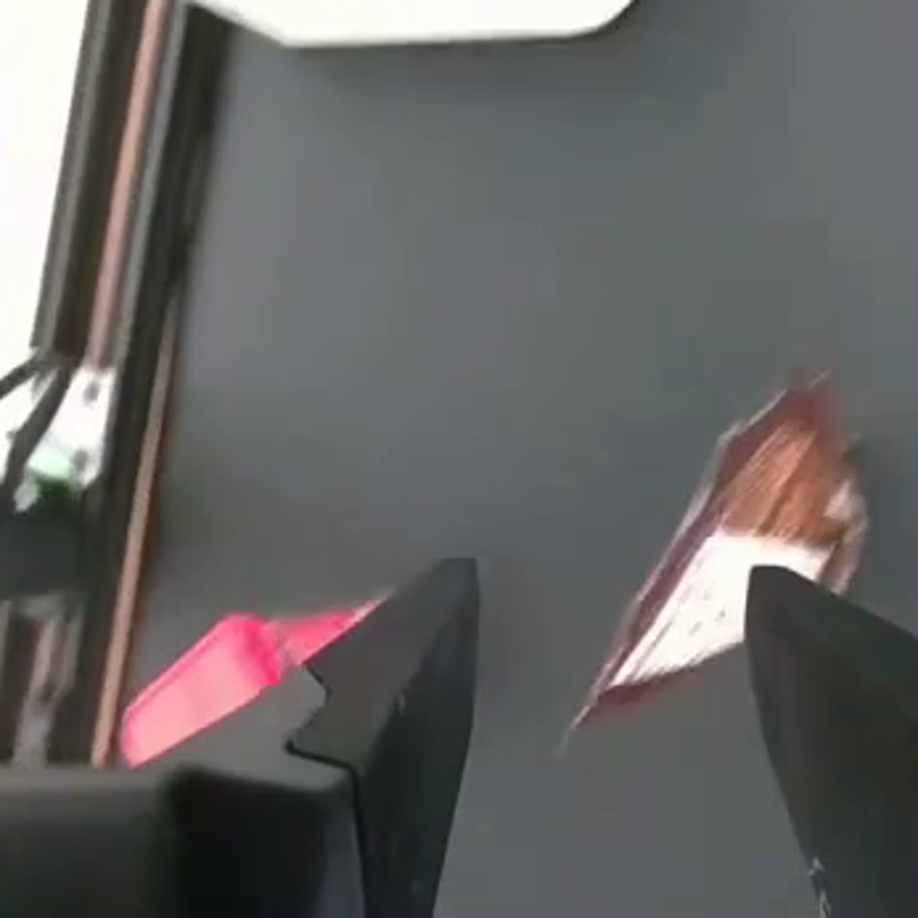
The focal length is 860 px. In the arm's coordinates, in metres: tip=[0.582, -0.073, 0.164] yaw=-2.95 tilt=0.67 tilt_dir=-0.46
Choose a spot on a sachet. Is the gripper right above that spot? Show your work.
Sachet: at (731, 538)
Spot straight below the gripper: (878, 523)
Offset right in the picture ≈ -0.005 m
Offset up in the picture ≈ 0.003 m
Picture right, in the arm's axes = (cos(yaw), sin(yaw)) = (cos(-2.95), sin(-2.95)) = (-0.982, -0.190)
Picture up, in the arm's axes = (-sin(yaw), cos(yaw)) = (0.190, -0.982)
Move = offset right × picture right + offset up × picture up = -0.005 × (-0.982, -0.190) + 0.003 × (0.190, -0.982) = (0.005, -0.002) m
Target = tip + move = (0.582, -0.073) + (0.005, -0.002) = (0.587, -0.075) m
Length of the move = √(0.005² + (-0.002)²) = 0.005 m
Lined up (within 0.02 m)? 0.005 < 0.02, so yes
